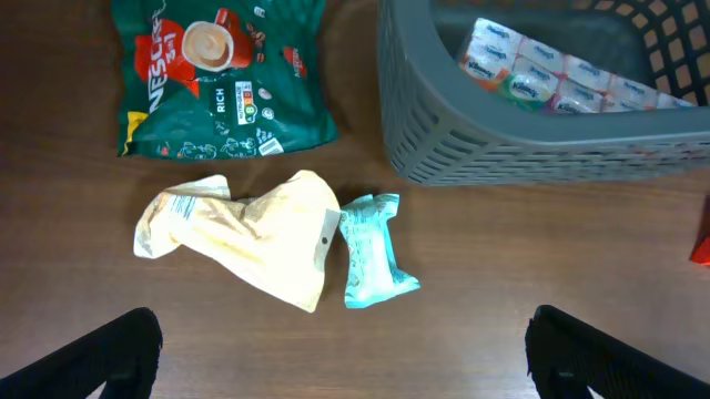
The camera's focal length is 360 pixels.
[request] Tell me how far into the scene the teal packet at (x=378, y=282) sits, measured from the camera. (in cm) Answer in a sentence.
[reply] The teal packet at (x=378, y=282) has a depth from the camera of 37.7 cm.
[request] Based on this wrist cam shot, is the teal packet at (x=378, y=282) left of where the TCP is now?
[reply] No.
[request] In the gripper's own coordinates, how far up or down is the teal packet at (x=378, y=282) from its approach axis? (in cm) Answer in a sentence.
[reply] In the end effector's frame, the vertical correction needed to align with the teal packet at (x=378, y=282) is 17.0 cm down.
